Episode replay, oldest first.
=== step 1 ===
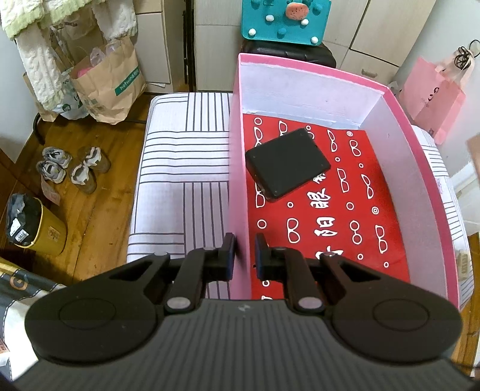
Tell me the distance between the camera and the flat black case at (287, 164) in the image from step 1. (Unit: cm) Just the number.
24.9
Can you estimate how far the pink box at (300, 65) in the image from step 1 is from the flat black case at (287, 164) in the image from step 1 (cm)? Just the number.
11.7
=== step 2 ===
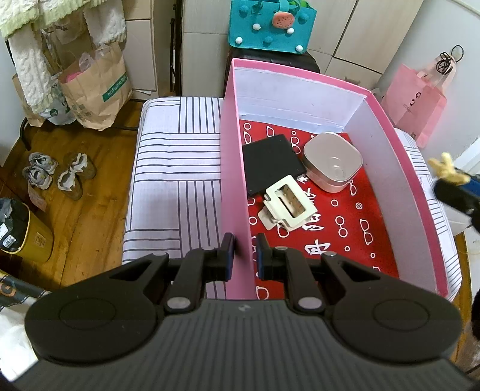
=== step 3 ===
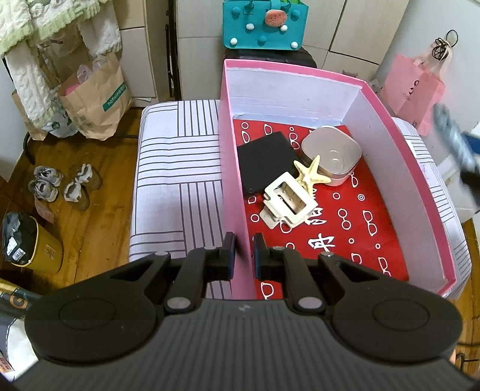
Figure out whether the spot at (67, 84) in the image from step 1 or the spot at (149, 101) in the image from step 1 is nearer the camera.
spot at (67, 84) in the image from step 1
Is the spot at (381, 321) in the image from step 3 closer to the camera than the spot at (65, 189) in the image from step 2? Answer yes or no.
Yes.
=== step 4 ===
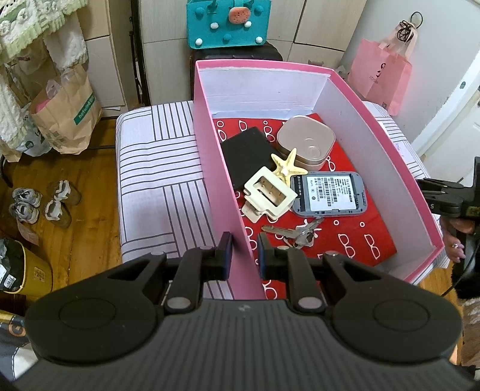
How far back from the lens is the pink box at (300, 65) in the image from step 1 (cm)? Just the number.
22.4
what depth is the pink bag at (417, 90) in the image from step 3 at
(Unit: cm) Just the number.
66.5
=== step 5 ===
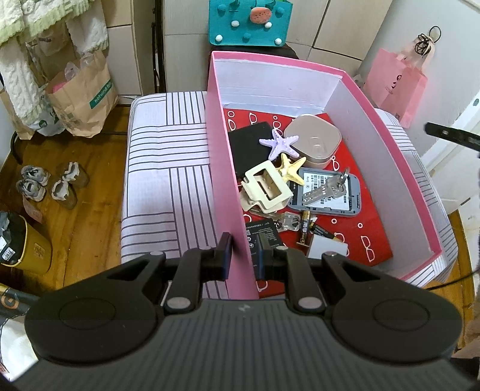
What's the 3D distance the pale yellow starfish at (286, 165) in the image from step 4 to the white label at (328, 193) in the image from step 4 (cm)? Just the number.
6.4
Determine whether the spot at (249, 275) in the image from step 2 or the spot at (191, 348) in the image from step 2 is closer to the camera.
spot at (191, 348) in the image from step 2
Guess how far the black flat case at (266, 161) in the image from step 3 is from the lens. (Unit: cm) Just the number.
26.7
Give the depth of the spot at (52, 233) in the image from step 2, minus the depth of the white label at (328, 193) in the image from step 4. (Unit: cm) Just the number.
46.4
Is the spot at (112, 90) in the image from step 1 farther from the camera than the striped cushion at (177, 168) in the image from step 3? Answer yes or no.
Yes.
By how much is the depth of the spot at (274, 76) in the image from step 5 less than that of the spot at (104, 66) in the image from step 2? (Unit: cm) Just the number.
42.5
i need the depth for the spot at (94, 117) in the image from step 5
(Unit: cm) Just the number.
82.0
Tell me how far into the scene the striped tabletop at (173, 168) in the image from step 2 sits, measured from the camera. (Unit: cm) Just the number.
27.0
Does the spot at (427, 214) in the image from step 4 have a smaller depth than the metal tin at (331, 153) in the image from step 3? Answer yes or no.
Yes.
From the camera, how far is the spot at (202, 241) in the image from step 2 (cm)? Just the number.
23.2
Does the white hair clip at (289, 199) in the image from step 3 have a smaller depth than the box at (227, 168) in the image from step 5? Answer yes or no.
No.
